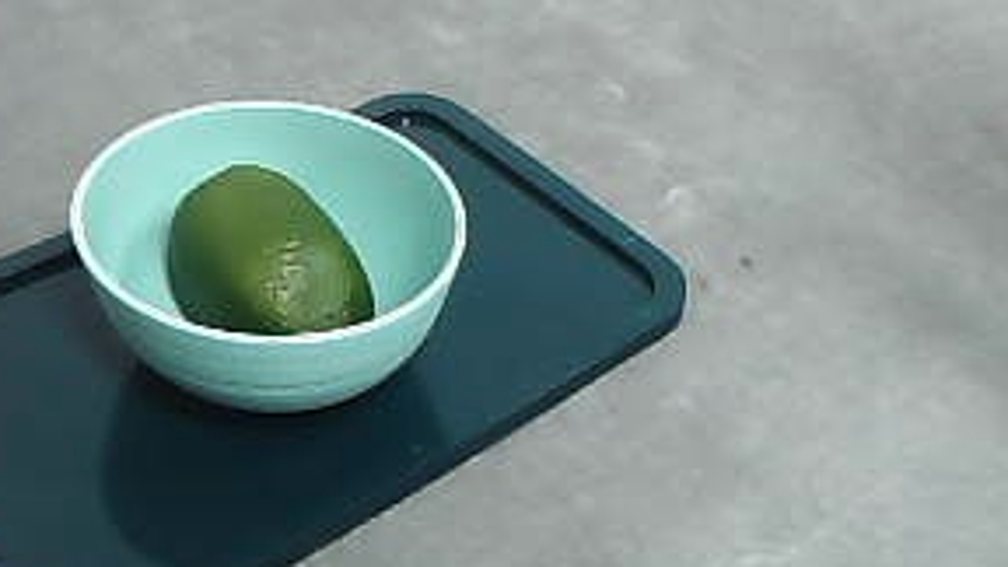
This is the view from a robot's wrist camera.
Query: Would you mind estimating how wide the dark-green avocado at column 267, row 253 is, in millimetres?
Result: Approximately 59 mm.
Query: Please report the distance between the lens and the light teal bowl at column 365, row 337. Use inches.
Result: Depth: 19 in.
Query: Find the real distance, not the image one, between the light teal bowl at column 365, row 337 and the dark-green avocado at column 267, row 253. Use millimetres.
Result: That's roughly 47 mm.
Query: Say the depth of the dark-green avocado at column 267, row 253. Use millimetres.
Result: About 505 mm from the camera.
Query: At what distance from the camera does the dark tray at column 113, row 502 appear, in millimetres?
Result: Roughly 488 mm from the viewpoint.
